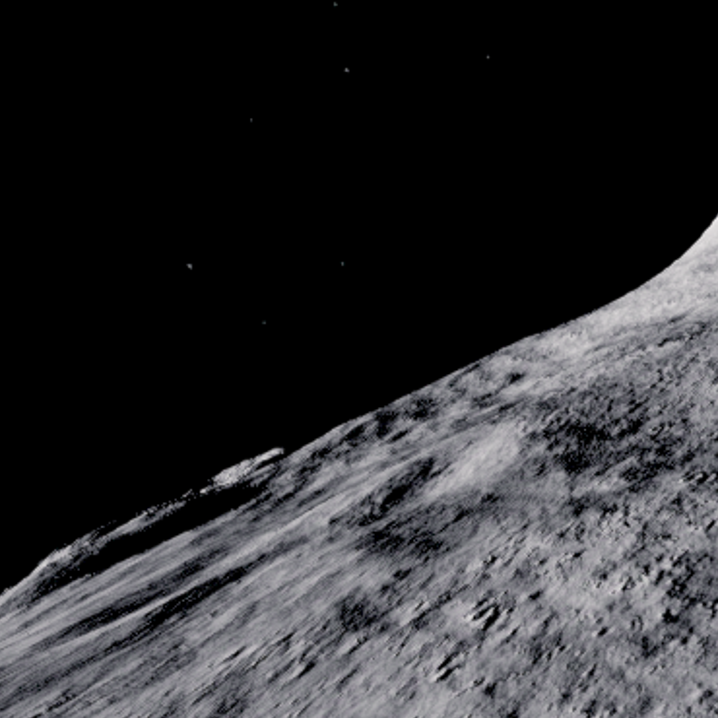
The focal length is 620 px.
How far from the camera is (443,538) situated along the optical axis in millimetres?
34044

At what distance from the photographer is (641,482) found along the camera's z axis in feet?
90.5

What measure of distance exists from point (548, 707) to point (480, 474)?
39.2 metres

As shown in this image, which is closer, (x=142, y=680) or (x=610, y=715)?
(x=610, y=715)

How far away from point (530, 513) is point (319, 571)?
50.0ft

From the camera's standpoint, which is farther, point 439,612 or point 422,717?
point 439,612

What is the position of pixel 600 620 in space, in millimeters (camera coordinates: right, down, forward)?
(6024, 6551, 14734)

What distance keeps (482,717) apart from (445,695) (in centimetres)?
223

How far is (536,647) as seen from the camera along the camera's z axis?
14.8 m

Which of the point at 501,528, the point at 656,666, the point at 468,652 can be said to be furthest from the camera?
the point at 501,528

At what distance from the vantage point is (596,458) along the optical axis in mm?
38427

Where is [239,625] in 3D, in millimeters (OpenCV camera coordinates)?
(-6621, 15290, 34657)

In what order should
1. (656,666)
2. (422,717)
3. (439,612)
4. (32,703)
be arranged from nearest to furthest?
(656,666), (422,717), (439,612), (32,703)

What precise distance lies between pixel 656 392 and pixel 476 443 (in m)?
21.6

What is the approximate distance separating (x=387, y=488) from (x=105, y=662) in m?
32.4

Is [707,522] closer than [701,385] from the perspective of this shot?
Yes

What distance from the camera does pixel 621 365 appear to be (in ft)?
234

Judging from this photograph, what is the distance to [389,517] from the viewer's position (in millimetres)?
52352

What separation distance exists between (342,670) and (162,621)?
33248 millimetres

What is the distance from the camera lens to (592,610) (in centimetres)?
1562

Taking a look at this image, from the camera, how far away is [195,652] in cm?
3316

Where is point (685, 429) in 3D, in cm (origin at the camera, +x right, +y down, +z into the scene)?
(1957, 443, 3578)

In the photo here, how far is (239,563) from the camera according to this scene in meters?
61.9
